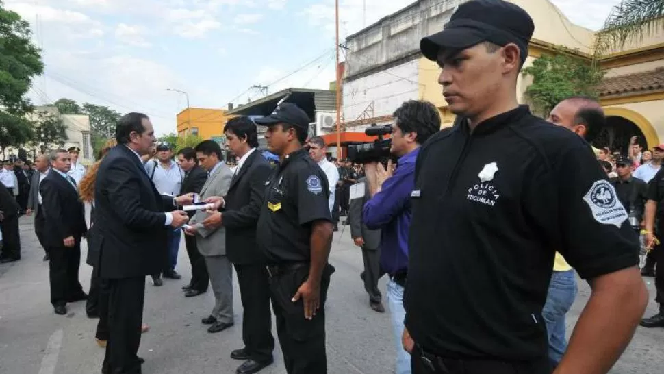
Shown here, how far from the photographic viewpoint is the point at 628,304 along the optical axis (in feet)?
3.39

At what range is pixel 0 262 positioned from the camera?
7.67 metres

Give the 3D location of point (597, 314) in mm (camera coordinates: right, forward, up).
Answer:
(653, 1044, -314)

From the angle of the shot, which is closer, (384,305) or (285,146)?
(285,146)

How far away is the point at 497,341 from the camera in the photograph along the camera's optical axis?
3.95 ft

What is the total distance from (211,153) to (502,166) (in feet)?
13.8

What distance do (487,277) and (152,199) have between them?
2946mm

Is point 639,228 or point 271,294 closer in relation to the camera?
point 271,294

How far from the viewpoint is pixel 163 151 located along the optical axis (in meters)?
6.44

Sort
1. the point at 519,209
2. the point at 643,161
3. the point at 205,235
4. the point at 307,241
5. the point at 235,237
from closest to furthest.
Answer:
the point at 519,209 → the point at 307,241 → the point at 235,237 → the point at 205,235 → the point at 643,161

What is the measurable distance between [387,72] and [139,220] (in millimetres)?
20043

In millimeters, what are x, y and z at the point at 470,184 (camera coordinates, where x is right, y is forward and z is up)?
(404, 1236, 7)

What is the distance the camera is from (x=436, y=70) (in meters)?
19.3

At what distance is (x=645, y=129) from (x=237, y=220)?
40.6 ft

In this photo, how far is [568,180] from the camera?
42.8 inches

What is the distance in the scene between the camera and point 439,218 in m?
1.31

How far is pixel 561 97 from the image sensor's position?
14719 millimetres

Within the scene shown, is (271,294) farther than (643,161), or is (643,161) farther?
(643,161)

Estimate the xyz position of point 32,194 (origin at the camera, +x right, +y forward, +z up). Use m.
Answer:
(-6.14, 8.70, -0.16)

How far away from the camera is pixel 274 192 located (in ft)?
9.28

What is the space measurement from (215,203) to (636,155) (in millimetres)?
10349

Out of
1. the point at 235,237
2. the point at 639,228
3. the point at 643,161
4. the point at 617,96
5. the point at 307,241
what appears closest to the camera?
the point at 307,241

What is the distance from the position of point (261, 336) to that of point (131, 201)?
1.50m
